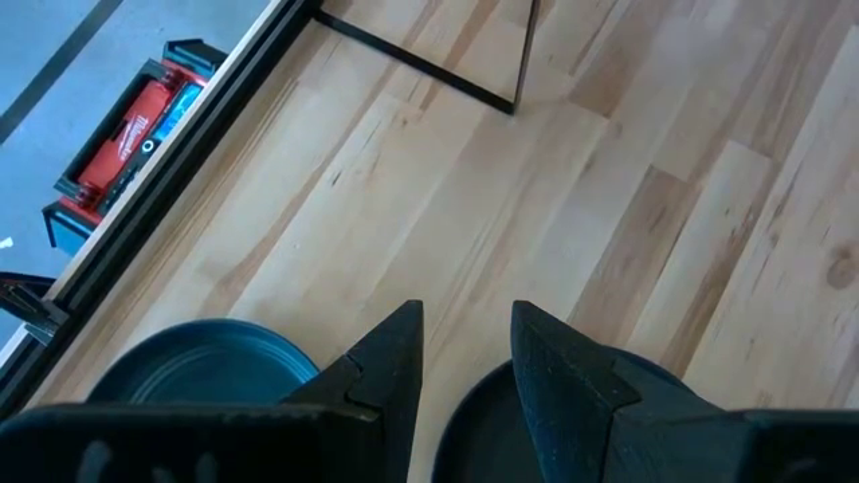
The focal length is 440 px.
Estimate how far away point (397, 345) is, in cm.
7.8
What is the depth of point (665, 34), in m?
0.37
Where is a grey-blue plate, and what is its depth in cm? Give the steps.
Position in the image: (219, 361)
Endpoints: (116, 362), (312, 362)
Size in the image = 312 - 116 = 196 px
Actual size ≈ 13.9 cm
Depth = focal length * actual size / size in the image = 440 * 13.9 / 196 = 31.2 cm
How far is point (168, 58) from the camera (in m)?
0.94
